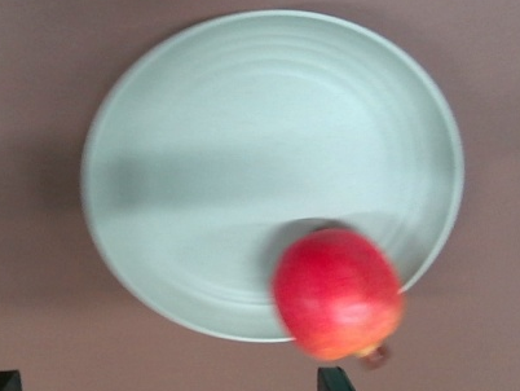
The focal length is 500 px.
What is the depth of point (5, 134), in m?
0.319
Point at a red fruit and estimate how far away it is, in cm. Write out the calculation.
Pixel: (338, 293)
Edge pixels: (275, 265), (398, 324)
Size in pixels = √((398 − 275)² + (324 − 265)²) = 136 px
Physical size ≈ 7.8 cm
Distance from the camera = focal length × physical size ÷ size in pixels = 500 × 7.8 ÷ 136 = 28.7 cm
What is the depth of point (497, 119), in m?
0.297
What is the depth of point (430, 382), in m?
0.399
